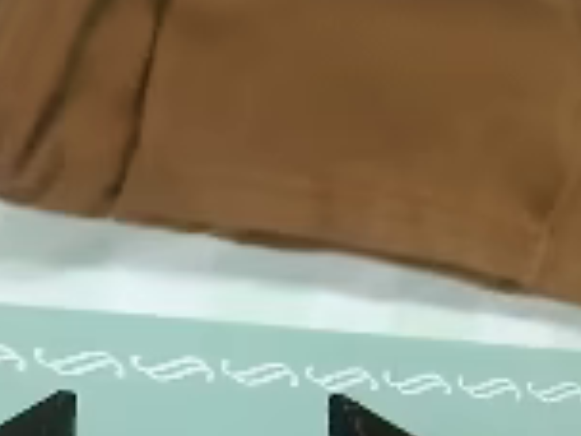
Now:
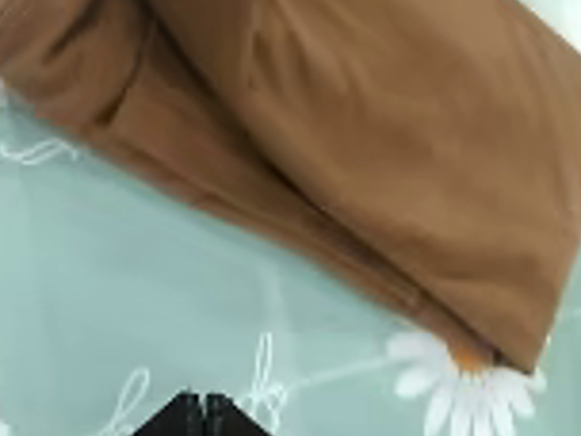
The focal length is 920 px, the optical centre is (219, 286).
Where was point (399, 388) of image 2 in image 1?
out of view
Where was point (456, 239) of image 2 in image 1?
out of view
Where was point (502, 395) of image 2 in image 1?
out of view
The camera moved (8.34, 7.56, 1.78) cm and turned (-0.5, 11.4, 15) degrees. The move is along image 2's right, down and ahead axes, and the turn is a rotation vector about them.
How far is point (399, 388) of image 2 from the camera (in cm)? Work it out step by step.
Same point in image 1: out of view, so can't triangulate
Depth ≈ 44.4 cm
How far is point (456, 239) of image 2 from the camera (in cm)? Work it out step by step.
Same point in image 1: out of view, so can't triangulate
Depth ≈ 43.9 cm
